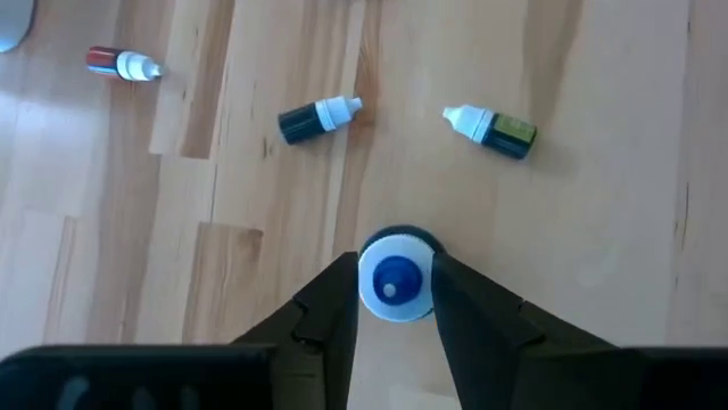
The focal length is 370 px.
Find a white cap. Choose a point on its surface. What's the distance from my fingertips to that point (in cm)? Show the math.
Where the fingertips would meet: at (400, 273), depth ≈ 11.0 cm
White cap: at (471, 119), depth ≈ 19.7 cm
Ahead = object depth − fingertip depth = 19.7 − 11.0 = 8.7 cm
Right of the fingertips ≈ 4.6 cm
Down from the fingertips ≈ -6.7 cm
Distance = √(ahead² + right² + down²) = √(8.7² + 4.6² + (-6.7)²) = 11.9 cm
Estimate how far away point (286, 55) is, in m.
0.23
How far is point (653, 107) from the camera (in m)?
0.20
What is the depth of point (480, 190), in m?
0.21
